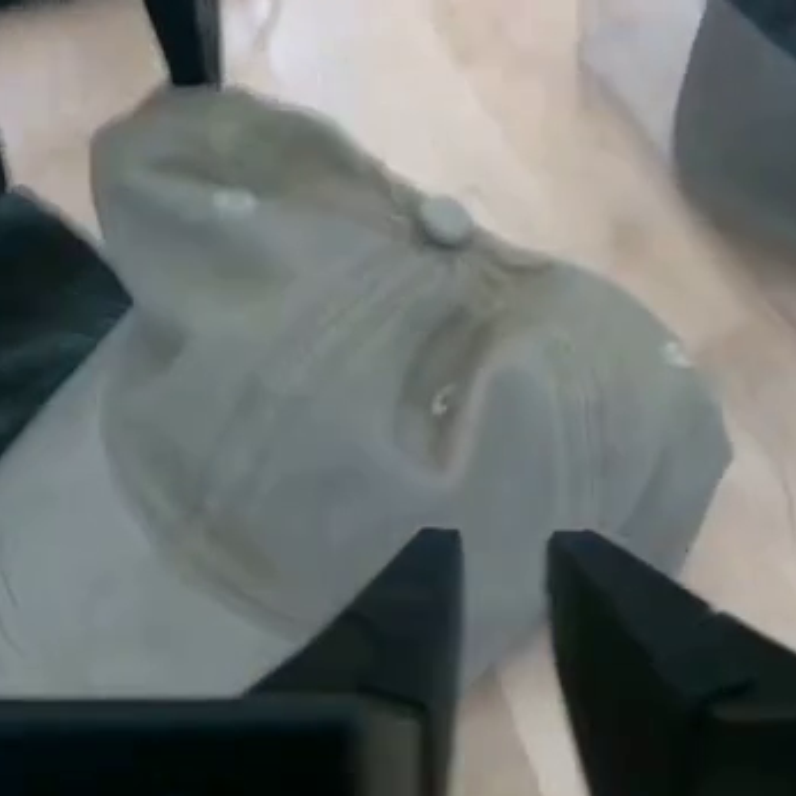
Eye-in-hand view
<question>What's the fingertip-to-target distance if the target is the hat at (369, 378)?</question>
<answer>Something like 76 millimeters.</answer>
